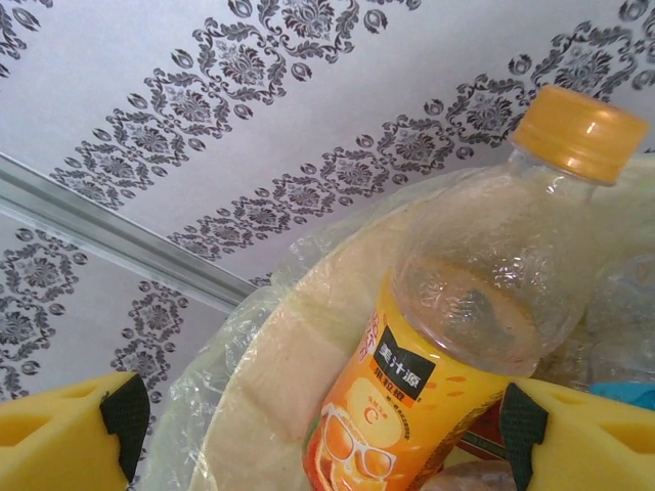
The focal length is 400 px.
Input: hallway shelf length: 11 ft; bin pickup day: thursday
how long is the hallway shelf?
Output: 11 ft
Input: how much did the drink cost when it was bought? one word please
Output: unknown
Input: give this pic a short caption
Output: discarded drink bottle in a lined bin
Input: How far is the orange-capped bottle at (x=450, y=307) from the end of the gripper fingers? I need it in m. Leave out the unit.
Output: 0.058
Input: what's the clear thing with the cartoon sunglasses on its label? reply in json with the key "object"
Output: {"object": "plastic bottle"}
